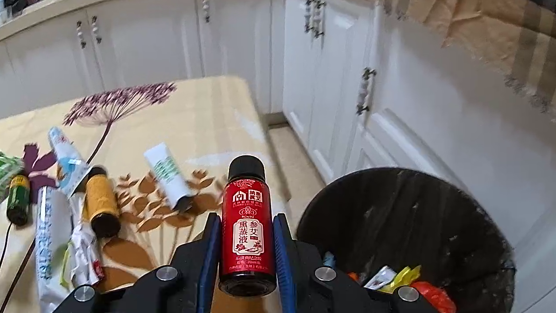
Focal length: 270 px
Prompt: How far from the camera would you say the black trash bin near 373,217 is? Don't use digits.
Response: Thirteen inches

